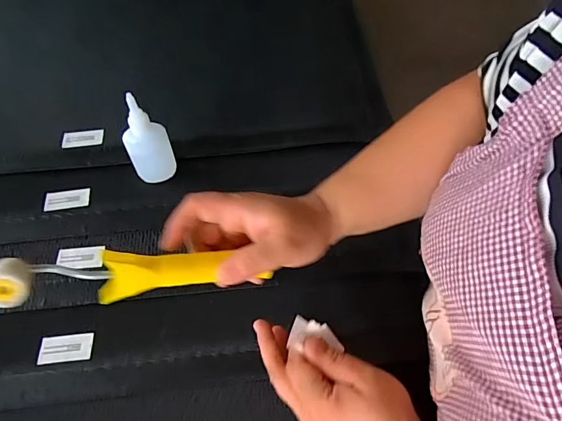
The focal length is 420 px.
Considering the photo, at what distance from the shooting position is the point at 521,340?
0.684ft

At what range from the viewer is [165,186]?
0.515 meters

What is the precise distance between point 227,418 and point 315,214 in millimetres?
204

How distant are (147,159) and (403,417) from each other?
0.366m

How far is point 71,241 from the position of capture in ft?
1.573

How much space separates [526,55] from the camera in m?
0.263

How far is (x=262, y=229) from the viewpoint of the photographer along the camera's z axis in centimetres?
34.0

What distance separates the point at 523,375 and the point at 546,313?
33mm

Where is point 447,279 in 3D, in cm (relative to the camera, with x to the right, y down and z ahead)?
(10.8, 4.5, 27.4)

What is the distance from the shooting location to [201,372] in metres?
0.402

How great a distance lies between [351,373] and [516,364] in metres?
0.151

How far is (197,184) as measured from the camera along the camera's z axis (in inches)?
20.59

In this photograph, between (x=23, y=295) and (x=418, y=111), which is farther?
(x=418, y=111)

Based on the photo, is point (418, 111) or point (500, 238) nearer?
point (500, 238)

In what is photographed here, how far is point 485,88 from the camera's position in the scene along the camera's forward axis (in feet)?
1.199

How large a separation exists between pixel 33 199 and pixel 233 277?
1.046 feet

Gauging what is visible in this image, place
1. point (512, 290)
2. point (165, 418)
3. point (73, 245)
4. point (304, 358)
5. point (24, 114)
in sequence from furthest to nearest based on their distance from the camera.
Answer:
point (24, 114)
point (73, 245)
point (165, 418)
point (304, 358)
point (512, 290)

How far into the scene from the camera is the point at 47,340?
16.50 inches

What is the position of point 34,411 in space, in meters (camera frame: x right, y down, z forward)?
(-0.227, 0.185, 0.388)

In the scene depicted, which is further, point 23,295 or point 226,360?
point 226,360

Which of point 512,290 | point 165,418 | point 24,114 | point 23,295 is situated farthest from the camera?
point 24,114

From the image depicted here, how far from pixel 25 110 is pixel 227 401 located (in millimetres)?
1001

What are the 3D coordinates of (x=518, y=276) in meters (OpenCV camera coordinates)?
(0.124, 0.035, 0.220)
